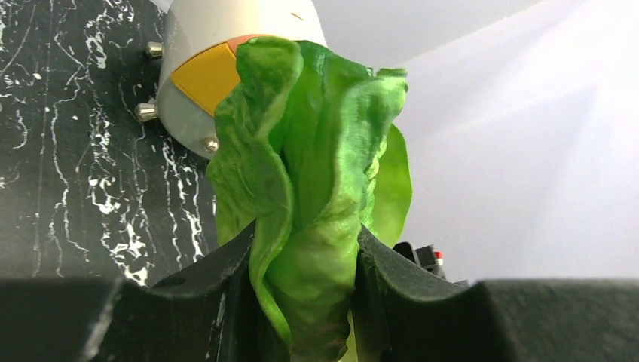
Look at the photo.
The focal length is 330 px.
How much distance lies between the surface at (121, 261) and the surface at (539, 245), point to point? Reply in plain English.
About 72.2 centimetres apart.
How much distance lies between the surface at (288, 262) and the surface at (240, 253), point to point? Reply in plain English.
About 1.8 centimetres apart.
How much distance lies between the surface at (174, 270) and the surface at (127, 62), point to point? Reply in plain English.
About 29.2 centimetres apart.
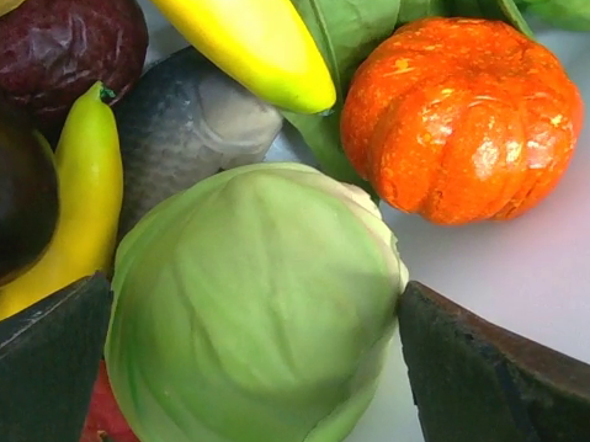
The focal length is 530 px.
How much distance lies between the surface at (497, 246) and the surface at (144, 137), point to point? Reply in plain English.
About 12.7 centimetres apart.
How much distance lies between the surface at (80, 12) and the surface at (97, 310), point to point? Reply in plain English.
About 9.0 centimetres apart.
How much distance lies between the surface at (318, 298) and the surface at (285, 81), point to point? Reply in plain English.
About 6.7 centimetres apart.
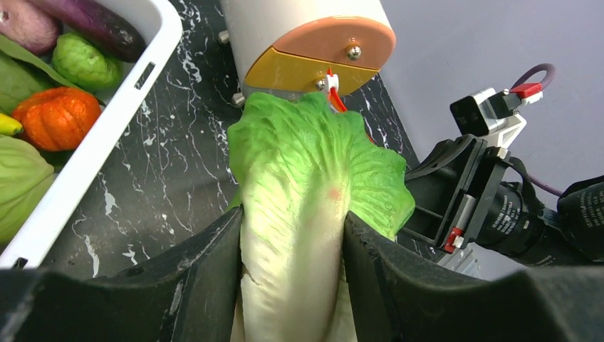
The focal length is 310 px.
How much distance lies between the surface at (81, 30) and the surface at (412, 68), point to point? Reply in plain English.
About 74.7 centimetres apart.
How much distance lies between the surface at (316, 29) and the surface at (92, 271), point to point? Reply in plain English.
About 38.8 centimetres apart.
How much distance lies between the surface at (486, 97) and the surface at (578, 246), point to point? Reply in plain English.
About 14.5 centimetres apart.
